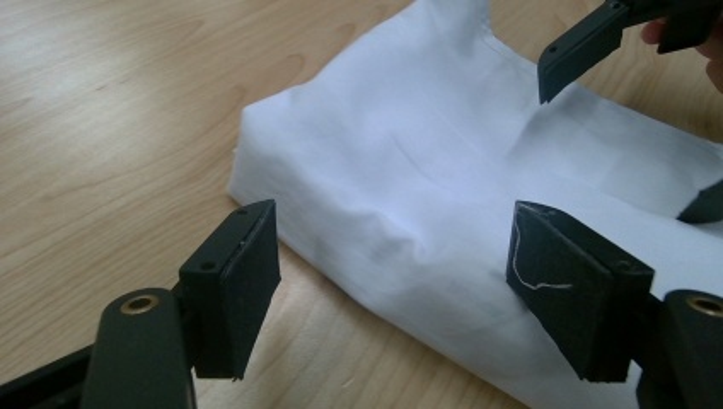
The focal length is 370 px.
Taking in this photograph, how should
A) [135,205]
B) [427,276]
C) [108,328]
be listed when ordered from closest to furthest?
1. [108,328]
2. [427,276]
3. [135,205]

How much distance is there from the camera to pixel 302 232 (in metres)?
0.119

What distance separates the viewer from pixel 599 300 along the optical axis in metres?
0.064

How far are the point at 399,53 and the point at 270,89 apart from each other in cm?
7.1

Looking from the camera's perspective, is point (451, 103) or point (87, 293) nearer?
point (87, 293)

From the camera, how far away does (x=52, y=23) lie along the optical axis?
0.203m

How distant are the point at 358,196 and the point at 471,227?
0.110 ft

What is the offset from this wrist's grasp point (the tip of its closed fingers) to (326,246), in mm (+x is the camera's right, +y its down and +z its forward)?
(-20, 5, 0)

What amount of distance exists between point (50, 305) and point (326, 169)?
0.101 m

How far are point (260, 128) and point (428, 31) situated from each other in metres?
0.106

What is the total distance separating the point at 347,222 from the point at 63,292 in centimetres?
9.9

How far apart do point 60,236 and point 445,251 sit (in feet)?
0.446

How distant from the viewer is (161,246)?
0.444ft

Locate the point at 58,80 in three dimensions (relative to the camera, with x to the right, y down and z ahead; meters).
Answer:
(-0.147, -0.060, 0.178)

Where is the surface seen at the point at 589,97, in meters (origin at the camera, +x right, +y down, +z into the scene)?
(0.119, -0.056, 0.192)

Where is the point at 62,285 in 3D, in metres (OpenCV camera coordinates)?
(-0.101, 0.027, 0.123)

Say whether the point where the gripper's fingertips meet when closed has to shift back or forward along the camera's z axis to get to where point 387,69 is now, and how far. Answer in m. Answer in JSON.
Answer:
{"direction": "forward", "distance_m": 0.042}

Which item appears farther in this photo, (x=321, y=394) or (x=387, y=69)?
(x=387, y=69)

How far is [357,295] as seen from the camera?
0.403 ft

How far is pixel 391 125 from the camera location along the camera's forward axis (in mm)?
142

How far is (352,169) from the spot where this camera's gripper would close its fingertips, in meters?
0.023

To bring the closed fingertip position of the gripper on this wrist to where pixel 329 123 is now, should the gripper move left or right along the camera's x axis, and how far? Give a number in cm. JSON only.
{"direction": "left", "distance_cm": 2.0}

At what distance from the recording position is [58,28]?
0.660 feet

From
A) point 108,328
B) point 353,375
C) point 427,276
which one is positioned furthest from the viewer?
point 353,375

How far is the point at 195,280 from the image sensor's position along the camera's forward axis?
0.220 ft

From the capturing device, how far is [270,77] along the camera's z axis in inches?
7.81

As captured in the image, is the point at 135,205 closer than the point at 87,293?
No
